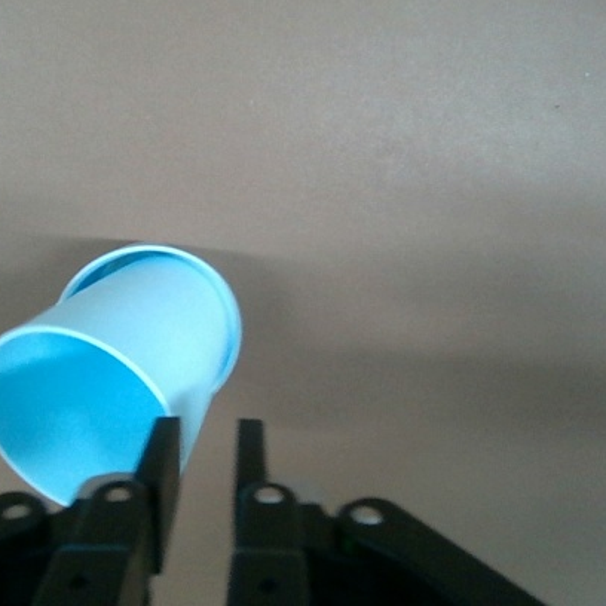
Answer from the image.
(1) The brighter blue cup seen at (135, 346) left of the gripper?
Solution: Yep.
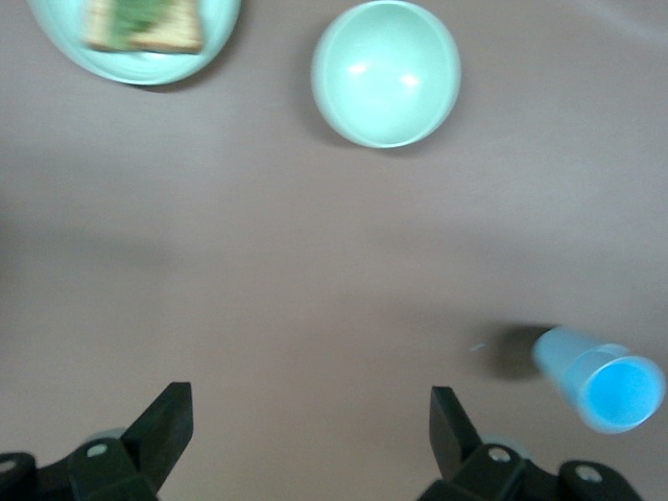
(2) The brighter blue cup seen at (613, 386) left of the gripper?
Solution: Nope.
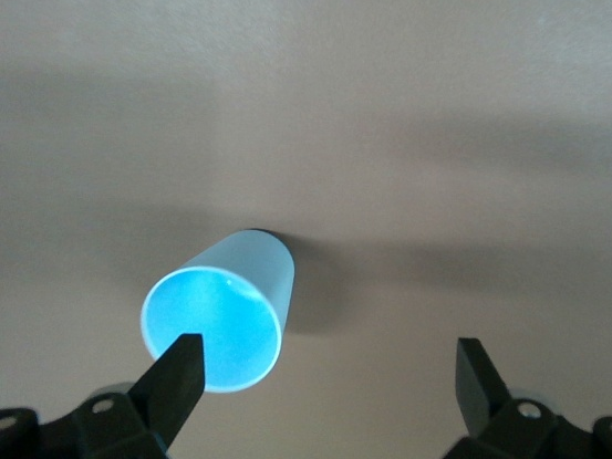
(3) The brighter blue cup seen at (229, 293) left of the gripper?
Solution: Yep.
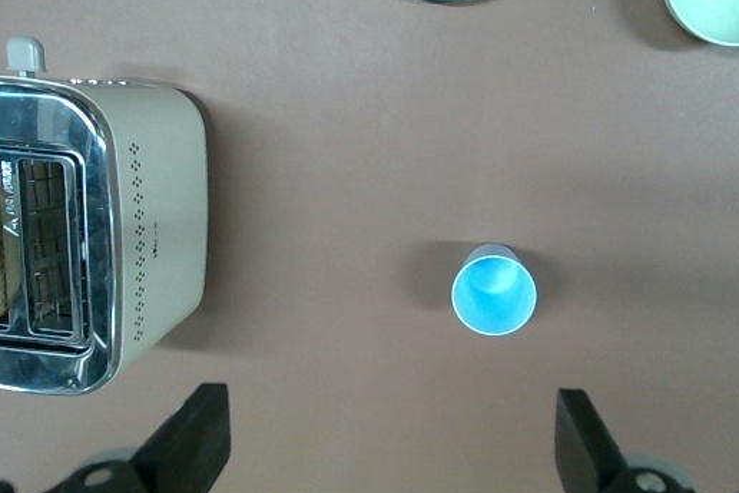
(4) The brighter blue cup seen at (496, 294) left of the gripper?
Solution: Nope.
